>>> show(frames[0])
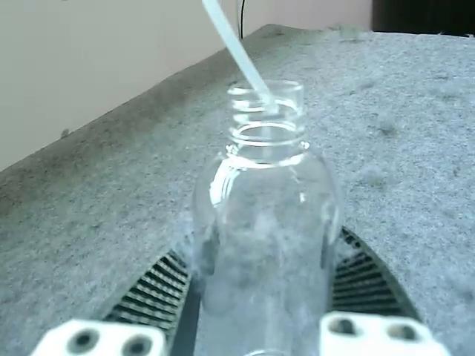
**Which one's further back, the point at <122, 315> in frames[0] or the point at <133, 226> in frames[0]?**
point at <133, 226> in frames[0]

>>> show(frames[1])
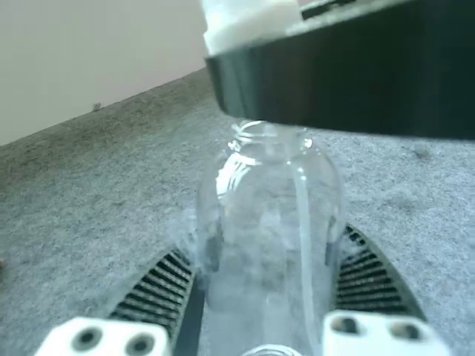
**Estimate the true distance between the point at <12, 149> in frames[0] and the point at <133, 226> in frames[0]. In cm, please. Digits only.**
24.1

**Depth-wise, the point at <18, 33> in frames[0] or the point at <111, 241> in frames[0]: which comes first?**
point at <111, 241> in frames[0]

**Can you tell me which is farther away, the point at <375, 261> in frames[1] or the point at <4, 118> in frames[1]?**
point at <4, 118> in frames[1]

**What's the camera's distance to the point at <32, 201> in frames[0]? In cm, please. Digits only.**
36.0

